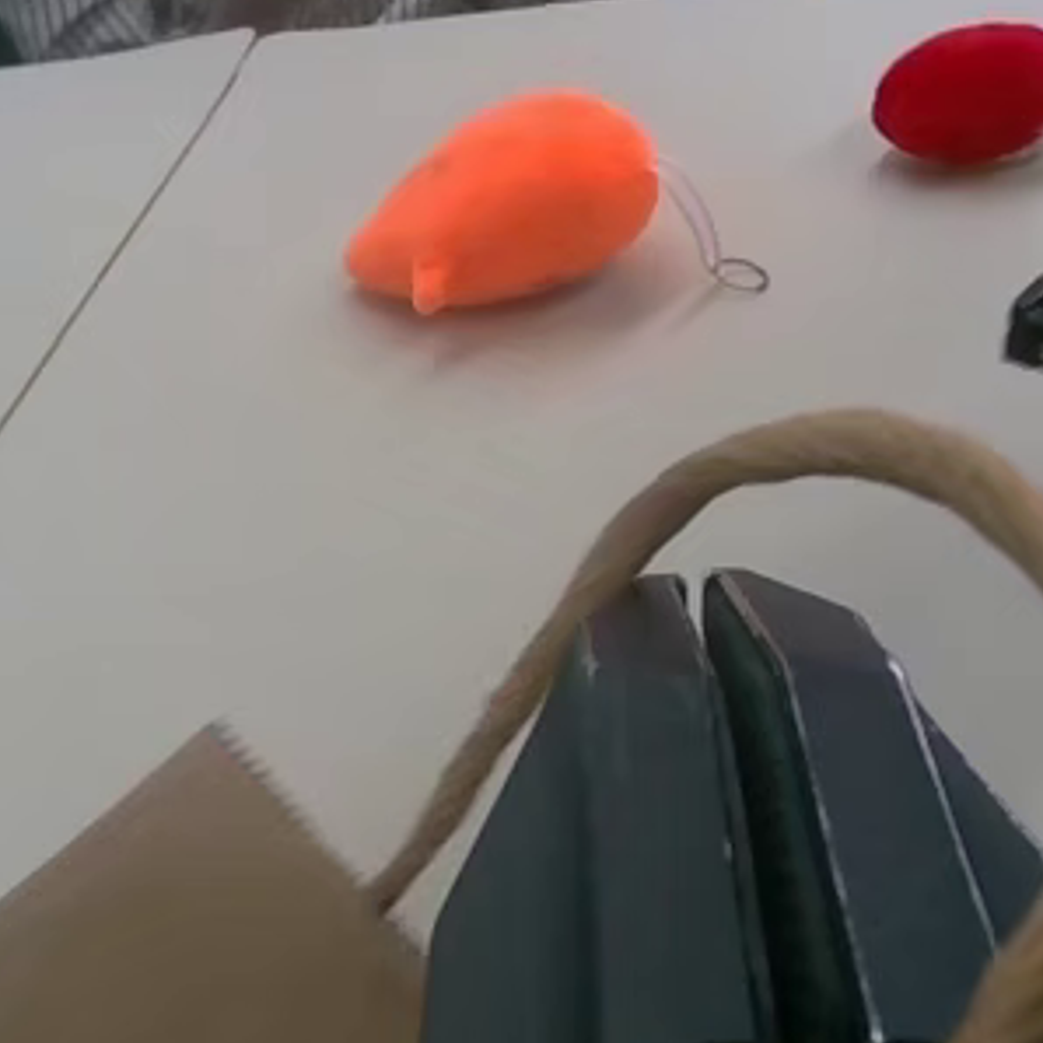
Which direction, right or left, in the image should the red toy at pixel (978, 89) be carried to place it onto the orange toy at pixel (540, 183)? left
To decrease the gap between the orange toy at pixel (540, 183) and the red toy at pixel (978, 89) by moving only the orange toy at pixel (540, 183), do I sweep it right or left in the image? right
